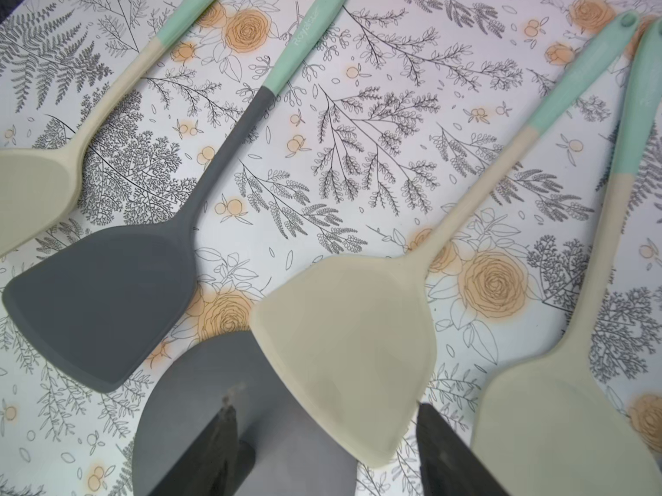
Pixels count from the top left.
1. How far above or below the gripper's pointing line does the spatula at pixel (563, 451) sit in the in-hand camera?
6.2 centimeters down relative to the gripper axis.
2. How far away from the viewer does the spatula at pixel (563, 451) sit?
It's about 14.8 centimeters away.
3. State whether the spatula at pixel (563, 451) appears left or right of the gripper.
Right for the spatula at pixel (563, 451).
